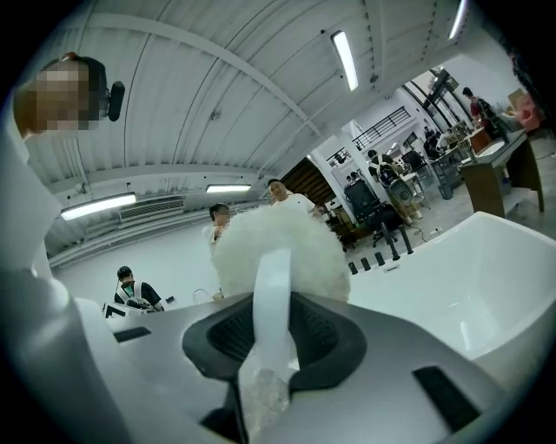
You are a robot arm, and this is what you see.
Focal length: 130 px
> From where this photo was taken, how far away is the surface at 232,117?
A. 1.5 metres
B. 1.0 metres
A. 1.5 metres
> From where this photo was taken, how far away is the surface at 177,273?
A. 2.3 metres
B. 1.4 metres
A. 2.3 metres
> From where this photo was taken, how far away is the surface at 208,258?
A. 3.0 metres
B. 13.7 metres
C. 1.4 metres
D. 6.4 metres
A. 3.0 metres
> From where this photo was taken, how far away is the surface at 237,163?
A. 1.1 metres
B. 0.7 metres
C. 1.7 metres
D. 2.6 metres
D. 2.6 metres
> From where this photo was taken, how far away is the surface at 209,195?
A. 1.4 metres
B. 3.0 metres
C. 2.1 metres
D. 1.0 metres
B. 3.0 metres
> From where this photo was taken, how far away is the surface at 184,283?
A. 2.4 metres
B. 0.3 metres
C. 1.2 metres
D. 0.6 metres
A. 2.4 metres
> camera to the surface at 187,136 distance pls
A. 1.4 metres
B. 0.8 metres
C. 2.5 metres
A. 1.4 metres
